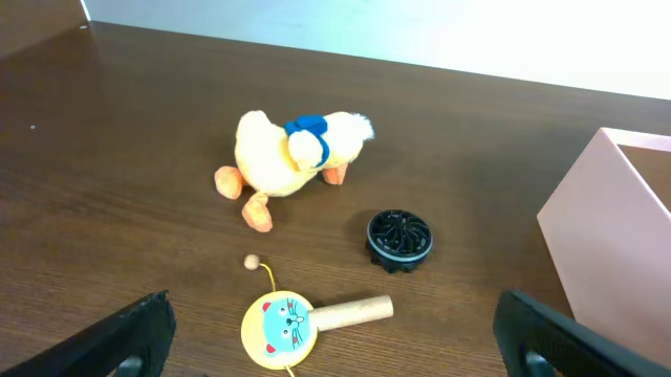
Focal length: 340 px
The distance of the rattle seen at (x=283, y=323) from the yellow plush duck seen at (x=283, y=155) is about 13 cm.
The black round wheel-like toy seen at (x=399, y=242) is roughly 5 cm across.
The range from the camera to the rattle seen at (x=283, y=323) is 22 cm.
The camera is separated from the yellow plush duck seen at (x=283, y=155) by 28 cm.
